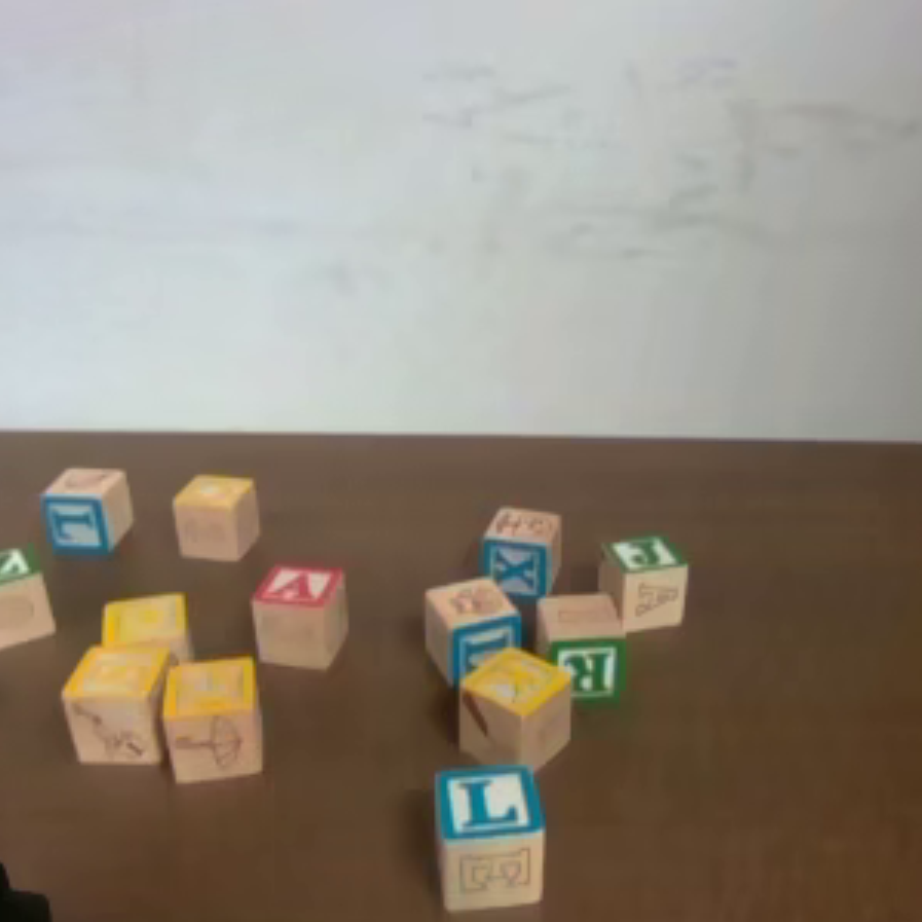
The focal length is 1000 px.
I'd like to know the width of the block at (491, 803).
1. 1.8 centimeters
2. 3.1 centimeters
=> 2. 3.1 centimeters
